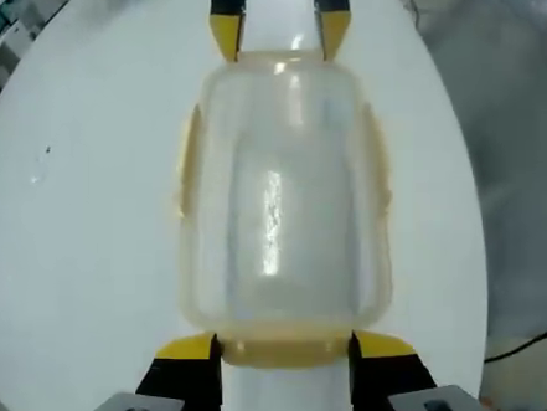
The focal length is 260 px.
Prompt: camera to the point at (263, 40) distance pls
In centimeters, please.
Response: approximately 31.3 cm

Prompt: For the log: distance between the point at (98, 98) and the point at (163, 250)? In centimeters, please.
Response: approximately 28.1 cm

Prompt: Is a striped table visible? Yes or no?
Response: no

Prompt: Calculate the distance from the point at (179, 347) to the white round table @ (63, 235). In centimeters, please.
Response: approximately 29.0 cm

